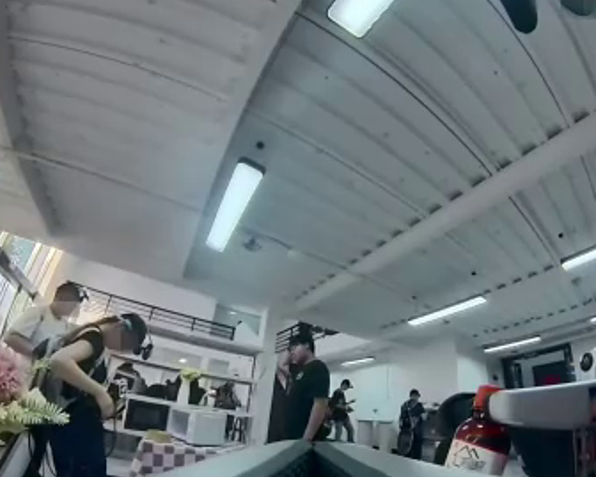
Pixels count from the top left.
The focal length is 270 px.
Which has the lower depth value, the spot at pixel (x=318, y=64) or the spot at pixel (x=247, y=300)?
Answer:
The spot at pixel (x=318, y=64).
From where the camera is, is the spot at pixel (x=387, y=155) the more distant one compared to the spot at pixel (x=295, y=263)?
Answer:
No.
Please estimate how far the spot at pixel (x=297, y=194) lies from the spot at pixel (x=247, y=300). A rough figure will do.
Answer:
2.3 meters.
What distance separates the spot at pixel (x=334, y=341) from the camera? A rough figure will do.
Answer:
5.2 meters.
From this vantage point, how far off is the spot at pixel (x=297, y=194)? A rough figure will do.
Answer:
2.6 meters.
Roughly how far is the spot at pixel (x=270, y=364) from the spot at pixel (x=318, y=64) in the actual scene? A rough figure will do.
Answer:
3.6 meters.
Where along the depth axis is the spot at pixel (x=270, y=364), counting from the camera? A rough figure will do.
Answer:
3.6 meters.
